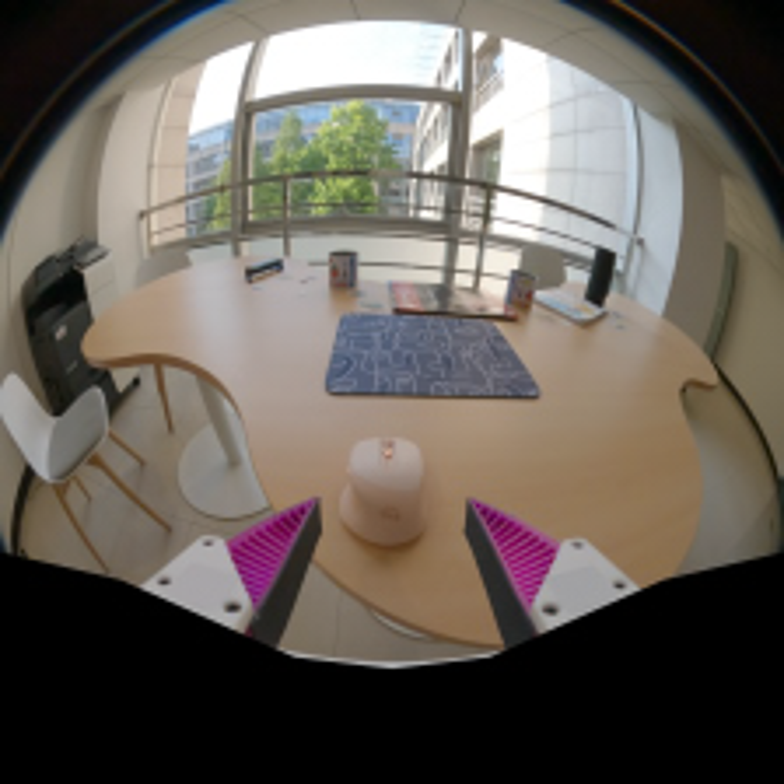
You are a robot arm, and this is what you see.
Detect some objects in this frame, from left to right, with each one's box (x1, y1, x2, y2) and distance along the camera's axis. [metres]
1. dark blue patterned mousepad: [326, 315, 539, 399]; 0.454 m
2. mug: [329, 252, 357, 287]; 0.670 m
3. pink computer mouse: [340, 438, 424, 546]; 0.222 m
4. book: [388, 280, 518, 322]; 0.650 m
5. mug: [508, 270, 536, 308]; 0.663 m
6. white chair: [518, 245, 567, 290]; 1.501 m
7. book: [536, 290, 606, 322]; 0.764 m

